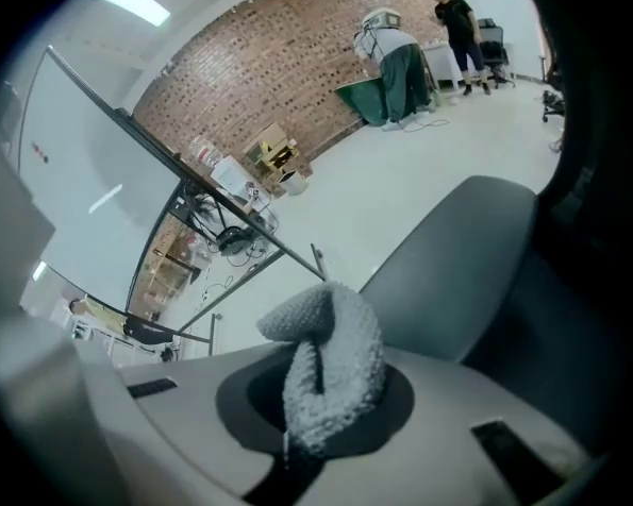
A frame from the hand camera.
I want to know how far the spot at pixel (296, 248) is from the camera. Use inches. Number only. 56.6
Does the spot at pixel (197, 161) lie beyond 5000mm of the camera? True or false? false
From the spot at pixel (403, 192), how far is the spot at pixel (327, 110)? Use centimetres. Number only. 200.3
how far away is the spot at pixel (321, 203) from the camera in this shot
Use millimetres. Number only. 1616
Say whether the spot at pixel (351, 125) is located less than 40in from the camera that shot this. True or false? false
